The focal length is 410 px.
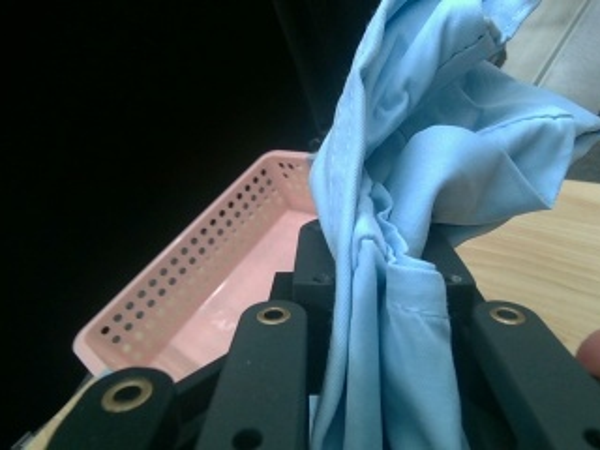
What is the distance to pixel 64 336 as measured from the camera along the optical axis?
929 mm

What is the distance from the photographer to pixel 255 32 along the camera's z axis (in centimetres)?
116.2

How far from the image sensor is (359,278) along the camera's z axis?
79mm

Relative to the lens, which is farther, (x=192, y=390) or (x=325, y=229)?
(x=325, y=229)

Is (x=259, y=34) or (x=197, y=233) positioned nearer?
(x=197, y=233)

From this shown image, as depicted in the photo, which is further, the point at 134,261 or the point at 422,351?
the point at 134,261

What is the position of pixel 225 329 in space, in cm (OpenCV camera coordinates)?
(-7.6, 10.8, 42.8)

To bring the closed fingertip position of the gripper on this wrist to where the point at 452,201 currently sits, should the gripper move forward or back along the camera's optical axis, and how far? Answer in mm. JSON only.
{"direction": "back", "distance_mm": 17}

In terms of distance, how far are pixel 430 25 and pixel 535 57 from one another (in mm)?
2131

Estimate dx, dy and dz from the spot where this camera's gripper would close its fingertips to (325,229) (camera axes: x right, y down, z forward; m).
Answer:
(-0.012, -0.007, -0.017)

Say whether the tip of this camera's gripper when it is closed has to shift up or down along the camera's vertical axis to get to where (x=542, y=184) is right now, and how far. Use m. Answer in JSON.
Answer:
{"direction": "up", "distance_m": 0.020}

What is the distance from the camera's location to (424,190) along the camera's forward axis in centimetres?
8.8

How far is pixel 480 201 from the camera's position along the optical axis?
0.10 meters

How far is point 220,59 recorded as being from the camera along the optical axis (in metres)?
1.09

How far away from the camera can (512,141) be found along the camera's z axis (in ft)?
0.32

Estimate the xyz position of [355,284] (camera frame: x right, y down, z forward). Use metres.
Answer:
(0.011, 0.011, 0.078)

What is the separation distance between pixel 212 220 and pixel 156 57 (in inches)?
26.25

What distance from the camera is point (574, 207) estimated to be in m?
0.37

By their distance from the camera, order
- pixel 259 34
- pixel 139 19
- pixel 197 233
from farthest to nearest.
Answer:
pixel 259 34
pixel 139 19
pixel 197 233

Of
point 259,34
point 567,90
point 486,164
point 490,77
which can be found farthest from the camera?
point 567,90

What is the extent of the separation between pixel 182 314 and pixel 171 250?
0.242 ft

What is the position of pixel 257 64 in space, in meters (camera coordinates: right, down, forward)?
(-0.120, -0.465, 1.193)

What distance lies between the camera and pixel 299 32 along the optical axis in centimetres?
126.5

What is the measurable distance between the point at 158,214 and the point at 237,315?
679 millimetres

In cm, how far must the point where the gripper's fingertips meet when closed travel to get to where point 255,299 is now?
34.5

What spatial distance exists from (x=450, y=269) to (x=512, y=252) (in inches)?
12.77

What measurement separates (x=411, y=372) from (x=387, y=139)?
0.200 ft
